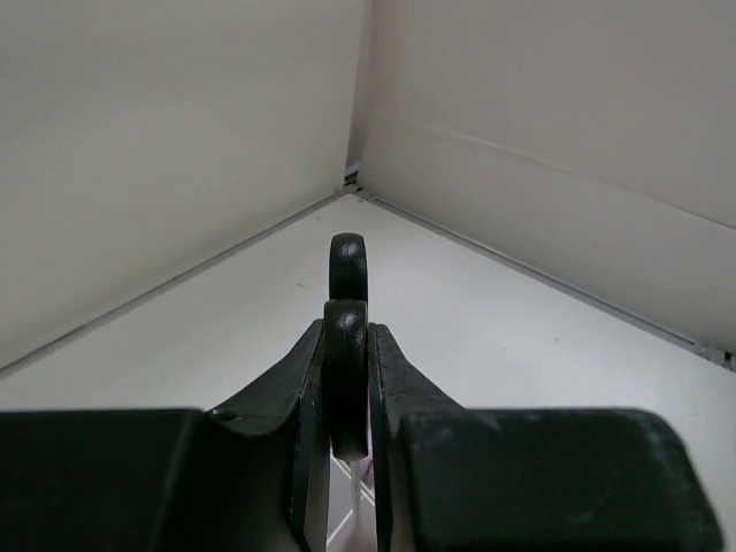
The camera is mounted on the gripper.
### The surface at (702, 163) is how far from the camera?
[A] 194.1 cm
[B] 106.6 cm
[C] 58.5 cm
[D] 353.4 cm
C

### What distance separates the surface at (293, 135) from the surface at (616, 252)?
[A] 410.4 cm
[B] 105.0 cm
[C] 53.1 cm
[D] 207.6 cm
C

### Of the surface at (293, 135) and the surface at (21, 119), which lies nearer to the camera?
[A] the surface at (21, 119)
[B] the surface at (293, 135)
A

